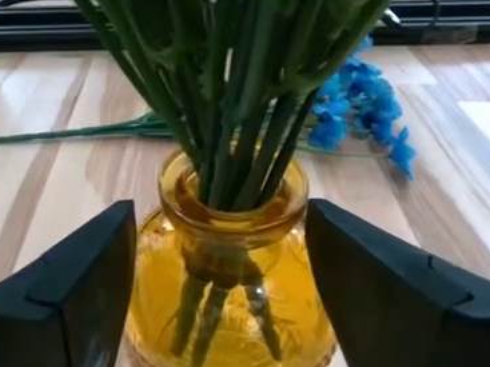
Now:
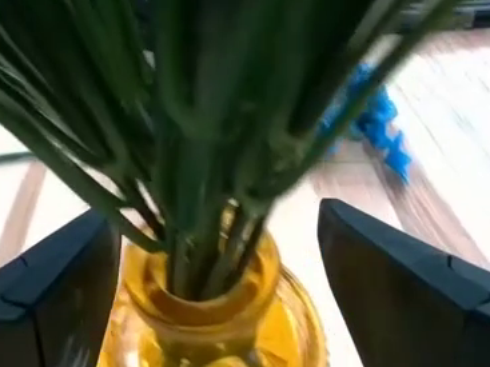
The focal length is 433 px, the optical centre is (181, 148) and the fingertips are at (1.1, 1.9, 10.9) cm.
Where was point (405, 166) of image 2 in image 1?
[408, 160]
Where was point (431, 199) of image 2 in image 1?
[434, 192]
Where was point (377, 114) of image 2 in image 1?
[382, 113]
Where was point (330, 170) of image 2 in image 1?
[336, 162]
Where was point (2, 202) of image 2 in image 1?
[9, 185]
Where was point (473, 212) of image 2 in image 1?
[474, 206]
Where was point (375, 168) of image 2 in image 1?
[379, 163]
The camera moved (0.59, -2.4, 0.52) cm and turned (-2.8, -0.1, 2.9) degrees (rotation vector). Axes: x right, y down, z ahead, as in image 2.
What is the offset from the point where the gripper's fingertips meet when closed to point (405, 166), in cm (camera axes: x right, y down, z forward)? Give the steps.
Same point in image 1: (408, 160)
Lens distortion: small
Corrected for the turn = (408, 160) rotated by (2.8, 0.1, -2.9) degrees = (409, 127)
Shift in y = 127 - 166 = -39 px
Pixels from centre = 127 - 148 = -21 px
Depth = (focal length * move down - pixels from centre * move ahead) / shift = (433 * (-2.4) - (-21) * 0.52) / (-39) = (-1039.2 - (-10.92)) / (-39) = -1028.28 / (-39) = 26.4 cm
Right of the camera = (x - centre x) * depth / focal length = (405 - 181) * 26.4 / 433 = 13.7 cm
Down from the camera = (y - centre y) * depth / focal length = (166 - 148) * 26.4 / 433 = 1.1 cm
From the fingertips = (right, down, depth) - fingertips = (13.7, 1.1, 26.4) - (1.1, 1.9, 10.9) = (12.6, -0.8, 15.5) cm
If I closed now, would that point be between the fingertips? no
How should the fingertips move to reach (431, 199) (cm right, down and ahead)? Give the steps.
Same point in image 1: (434, 192)
Lens distortion: small
Corrected for the turn = (434, 192) rotated by (2.8, 0.1, -2.9) degrees = (436, 158)
Shift in y = 158 - 199 = -41 px
Pixels from centre = 158 - 148 = 10 px
Depth = (focal length * move down - pixels from centre * move ahead) / shift = (433 * (-2.4) - 10 * 0.52) / (-41) = (-1039.2 - 5.2) / (-41) = -1044.4 / (-41) = 25.5 cm
Right of the camera ~ 14.9 cm
Down from the camera ~ 3.1 cm
From the fingertips = (right, down, depth) - fingertips = (14.9, 3.1, 25.5) - (1.1, 1.9, 10.9) = (13.8, 1.2, 14.6) cm
If I closed now, would that point be between the fingertips? no
